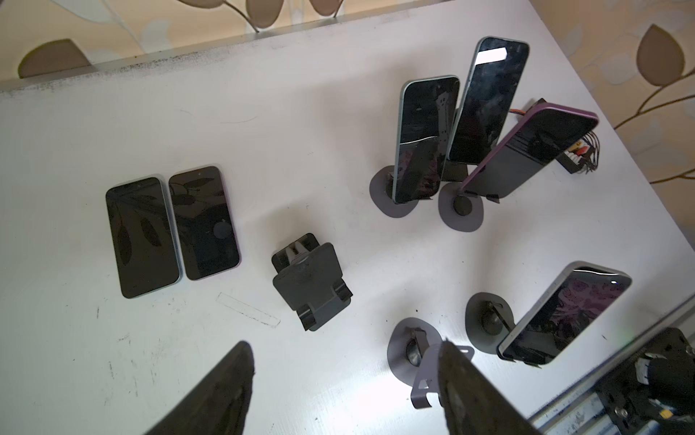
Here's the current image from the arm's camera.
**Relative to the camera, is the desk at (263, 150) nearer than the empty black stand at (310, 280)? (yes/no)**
no

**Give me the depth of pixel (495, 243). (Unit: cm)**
Somewhere near 41.0 cm.

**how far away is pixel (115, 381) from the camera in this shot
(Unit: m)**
0.291 m from the camera.

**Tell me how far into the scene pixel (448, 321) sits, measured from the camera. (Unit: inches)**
Pixel (448, 321) sits about 14.4 in away.

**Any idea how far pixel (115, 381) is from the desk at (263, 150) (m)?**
Best guess: 0.336 m.

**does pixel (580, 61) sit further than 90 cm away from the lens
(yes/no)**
no

